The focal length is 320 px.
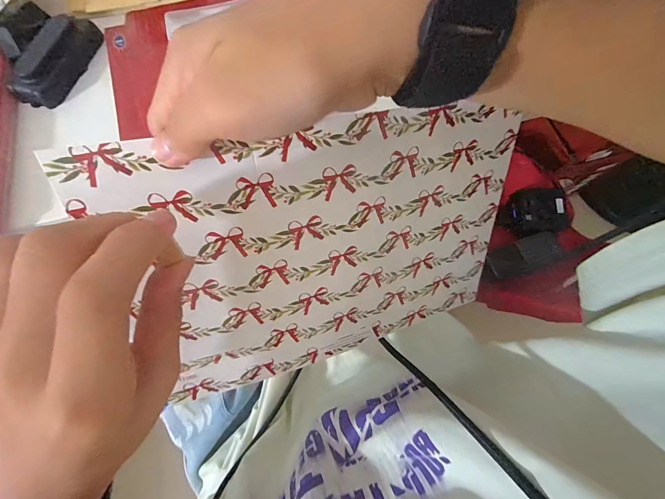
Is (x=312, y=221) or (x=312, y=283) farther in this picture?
(x=312, y=283)

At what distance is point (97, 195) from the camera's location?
14.4cm

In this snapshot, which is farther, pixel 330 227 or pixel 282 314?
pixel 282 314

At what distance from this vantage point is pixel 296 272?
194mm

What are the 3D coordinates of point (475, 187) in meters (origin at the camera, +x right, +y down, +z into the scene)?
(0.099, -0.043, 0.219)

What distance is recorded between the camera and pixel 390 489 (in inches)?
8.06

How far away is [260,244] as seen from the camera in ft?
0.582

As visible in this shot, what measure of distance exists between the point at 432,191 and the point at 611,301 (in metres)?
0.133

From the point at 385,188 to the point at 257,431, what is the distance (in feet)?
0.884

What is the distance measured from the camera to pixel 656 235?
0.160 meters

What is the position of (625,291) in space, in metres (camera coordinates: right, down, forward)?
(0.175, 0.025, 0.189)

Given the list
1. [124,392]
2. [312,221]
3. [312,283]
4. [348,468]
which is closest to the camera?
[124,392]

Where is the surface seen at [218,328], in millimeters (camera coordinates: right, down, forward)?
(-71, 49, 198)

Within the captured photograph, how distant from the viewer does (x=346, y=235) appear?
19.5 cm

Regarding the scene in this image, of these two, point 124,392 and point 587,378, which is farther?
point 587,378

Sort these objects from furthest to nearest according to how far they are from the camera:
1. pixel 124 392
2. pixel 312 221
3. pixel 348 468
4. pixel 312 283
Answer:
pixel 348 468 → pixel 312 283 → pixel 312 221 → pixel 124 392

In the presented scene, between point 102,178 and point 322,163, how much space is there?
0.101 meters

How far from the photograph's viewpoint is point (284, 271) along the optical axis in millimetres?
191

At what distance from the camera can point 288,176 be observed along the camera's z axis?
16.3cm

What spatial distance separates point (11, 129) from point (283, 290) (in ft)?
1.140

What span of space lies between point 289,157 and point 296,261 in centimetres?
6.3

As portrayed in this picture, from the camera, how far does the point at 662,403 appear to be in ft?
0.483

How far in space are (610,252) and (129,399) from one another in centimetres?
25.6
